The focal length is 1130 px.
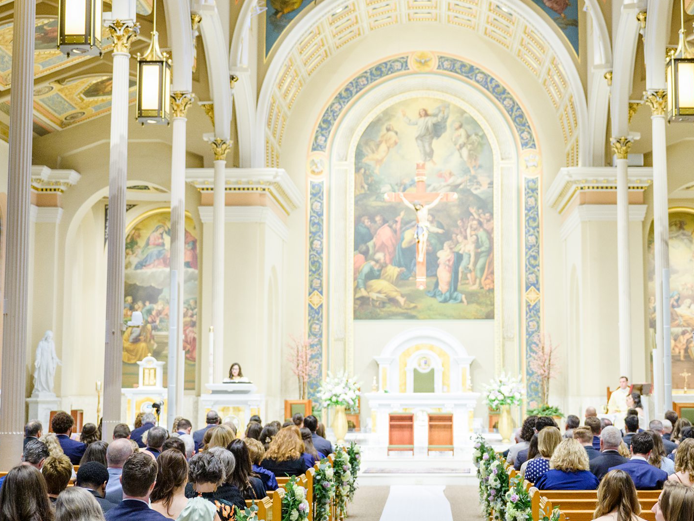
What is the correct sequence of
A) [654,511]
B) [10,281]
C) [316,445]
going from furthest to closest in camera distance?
1. [316,445]
2. [10,281]
3. [654,511]

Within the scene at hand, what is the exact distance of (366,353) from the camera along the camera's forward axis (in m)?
28.7

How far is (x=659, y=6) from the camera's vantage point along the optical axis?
1767 centimetres

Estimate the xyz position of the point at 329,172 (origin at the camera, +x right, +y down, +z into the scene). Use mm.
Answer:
(-448, -2233, 29009)

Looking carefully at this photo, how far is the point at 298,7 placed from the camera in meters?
25.6

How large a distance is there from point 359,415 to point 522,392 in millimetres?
4387

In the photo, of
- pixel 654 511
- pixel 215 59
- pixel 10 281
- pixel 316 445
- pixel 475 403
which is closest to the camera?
pixel 654 511

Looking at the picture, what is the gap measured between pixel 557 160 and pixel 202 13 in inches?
439

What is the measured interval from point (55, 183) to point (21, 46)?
49.7 feet

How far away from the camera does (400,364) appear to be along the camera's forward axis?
27.7 metres

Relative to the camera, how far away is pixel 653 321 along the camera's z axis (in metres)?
24.9

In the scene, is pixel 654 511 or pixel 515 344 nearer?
pixel 654 511

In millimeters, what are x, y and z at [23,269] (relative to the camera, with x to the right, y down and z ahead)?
(-3063, 79, 10998)

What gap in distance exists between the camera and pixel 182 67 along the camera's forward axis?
1874 cm

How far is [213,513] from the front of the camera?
6563 mm

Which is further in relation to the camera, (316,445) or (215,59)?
(215,59)

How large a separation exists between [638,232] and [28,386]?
13781mm

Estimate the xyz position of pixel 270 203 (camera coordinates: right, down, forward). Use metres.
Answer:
(-1.73, -1.31, 26.06)

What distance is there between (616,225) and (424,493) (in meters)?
9.75

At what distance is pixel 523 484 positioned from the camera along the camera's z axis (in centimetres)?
894

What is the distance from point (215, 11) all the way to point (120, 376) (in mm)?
9156

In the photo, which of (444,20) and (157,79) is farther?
(444,20)

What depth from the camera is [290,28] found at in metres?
25.4
